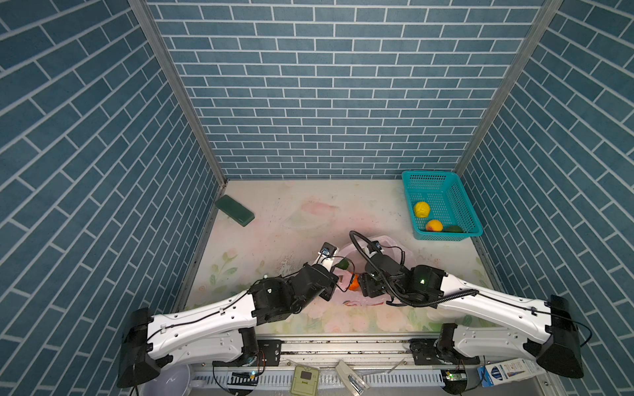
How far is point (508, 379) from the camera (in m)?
0.703
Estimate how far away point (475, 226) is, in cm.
95.8
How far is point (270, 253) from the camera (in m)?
0.980
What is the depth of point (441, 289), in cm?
50.7
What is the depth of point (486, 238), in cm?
103.2
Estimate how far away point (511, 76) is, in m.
0.864
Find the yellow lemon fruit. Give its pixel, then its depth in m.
(422, 209), 1.055 m
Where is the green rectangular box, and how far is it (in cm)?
(242, 215), 110.1 cm
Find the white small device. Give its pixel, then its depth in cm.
(353, 382), 68.8 cm
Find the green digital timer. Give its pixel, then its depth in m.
(305, 380), 0.691 m
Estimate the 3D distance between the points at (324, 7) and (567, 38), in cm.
70.0
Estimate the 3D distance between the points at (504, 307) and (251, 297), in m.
0.489
